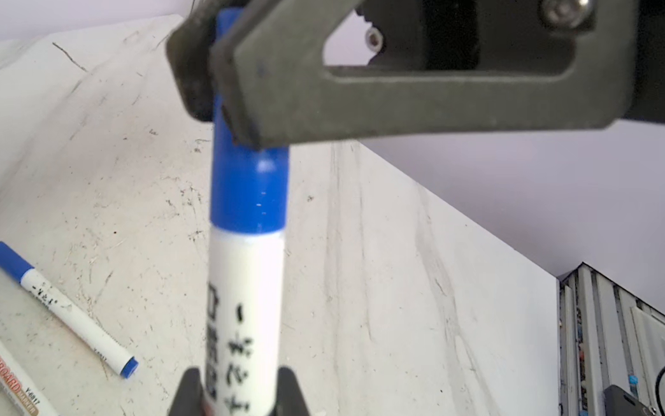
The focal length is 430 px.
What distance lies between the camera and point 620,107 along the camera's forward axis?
9.4cm

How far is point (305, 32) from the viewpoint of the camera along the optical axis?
2.41 inches

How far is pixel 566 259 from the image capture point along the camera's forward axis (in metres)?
0.725

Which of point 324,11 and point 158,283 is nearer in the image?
point 324,11

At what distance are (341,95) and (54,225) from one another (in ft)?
1.165

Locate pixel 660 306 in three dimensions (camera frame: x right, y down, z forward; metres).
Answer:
(0.430, 0.116, 0.714)

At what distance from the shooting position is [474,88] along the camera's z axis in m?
0.079

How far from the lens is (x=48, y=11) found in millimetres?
480

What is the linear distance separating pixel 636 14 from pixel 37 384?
32.9 centimetres

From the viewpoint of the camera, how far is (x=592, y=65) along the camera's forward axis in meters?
0.087

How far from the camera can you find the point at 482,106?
0.081 metres

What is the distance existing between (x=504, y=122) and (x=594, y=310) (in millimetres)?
646

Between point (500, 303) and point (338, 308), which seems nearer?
point (338, 308)

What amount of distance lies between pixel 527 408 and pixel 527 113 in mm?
445

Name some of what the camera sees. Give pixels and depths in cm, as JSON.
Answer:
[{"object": "pen", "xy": [246, 303], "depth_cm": 6.9}, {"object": "table", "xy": [402, 303], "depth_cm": 48.0}]

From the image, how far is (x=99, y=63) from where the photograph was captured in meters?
0.507

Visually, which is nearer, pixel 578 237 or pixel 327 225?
pixel 327 225

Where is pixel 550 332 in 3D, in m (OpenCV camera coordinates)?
(0.235, 0.126, 0.571)
